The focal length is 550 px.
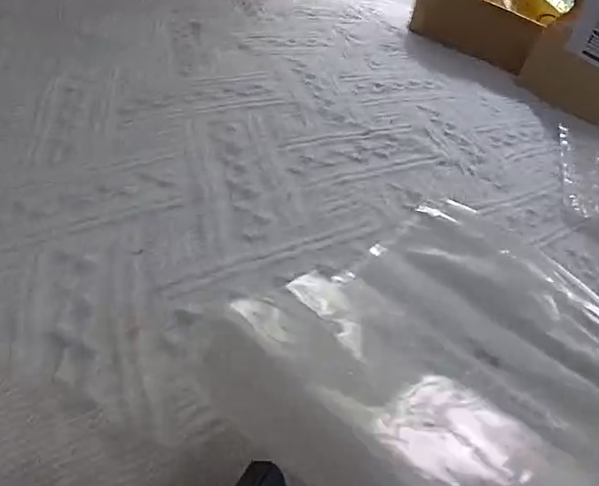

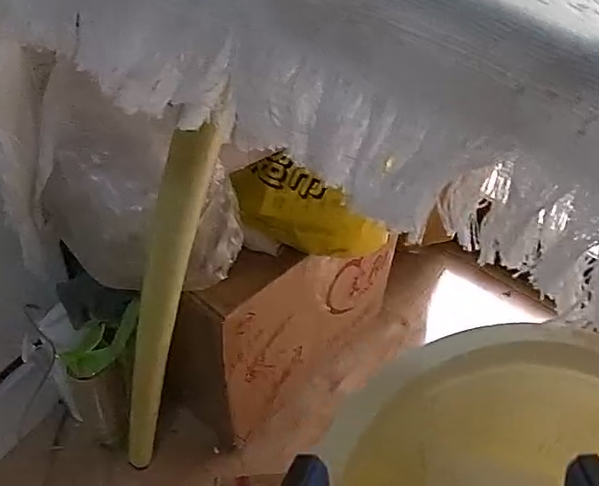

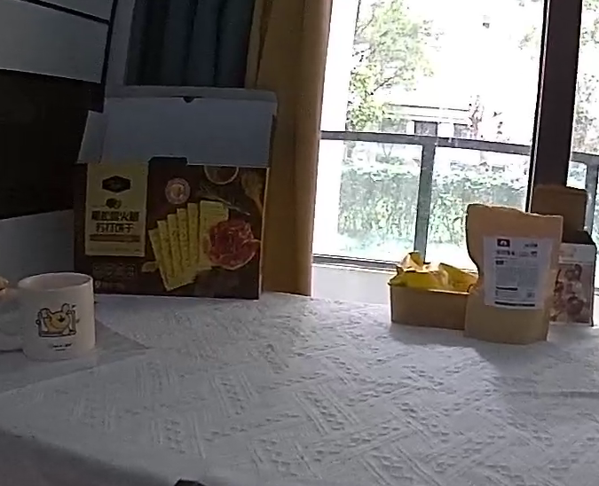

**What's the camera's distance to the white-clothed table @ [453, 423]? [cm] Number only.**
45.6

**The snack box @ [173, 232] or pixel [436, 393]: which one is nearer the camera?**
pixel [436, 393]

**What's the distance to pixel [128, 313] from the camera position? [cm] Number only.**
79.3

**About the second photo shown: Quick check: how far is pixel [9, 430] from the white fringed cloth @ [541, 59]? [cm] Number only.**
87.0

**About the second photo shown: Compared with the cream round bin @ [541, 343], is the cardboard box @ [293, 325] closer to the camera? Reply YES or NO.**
NO

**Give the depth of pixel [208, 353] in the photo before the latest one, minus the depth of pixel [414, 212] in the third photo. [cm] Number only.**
-192.7

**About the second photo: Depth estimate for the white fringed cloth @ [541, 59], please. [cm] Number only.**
18.4

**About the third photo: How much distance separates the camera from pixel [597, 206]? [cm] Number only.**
229.6

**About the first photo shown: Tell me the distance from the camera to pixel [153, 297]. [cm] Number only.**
16.7

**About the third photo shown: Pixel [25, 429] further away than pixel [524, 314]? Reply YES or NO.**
NO

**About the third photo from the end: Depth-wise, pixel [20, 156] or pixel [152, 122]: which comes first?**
pixel [20, 156]

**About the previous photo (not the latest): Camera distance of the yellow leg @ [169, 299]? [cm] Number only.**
57.0

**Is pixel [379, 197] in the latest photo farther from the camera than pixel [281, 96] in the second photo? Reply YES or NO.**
YES

